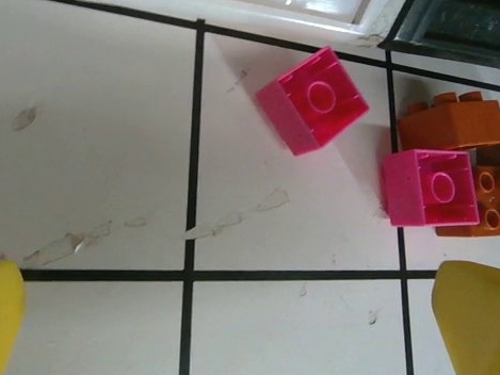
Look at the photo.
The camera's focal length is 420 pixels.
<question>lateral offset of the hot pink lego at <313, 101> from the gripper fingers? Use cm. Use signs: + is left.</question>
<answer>-3.5</answer>
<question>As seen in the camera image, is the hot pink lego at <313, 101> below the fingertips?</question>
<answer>no</answer>
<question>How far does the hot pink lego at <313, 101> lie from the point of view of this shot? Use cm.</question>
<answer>16.8</answer>
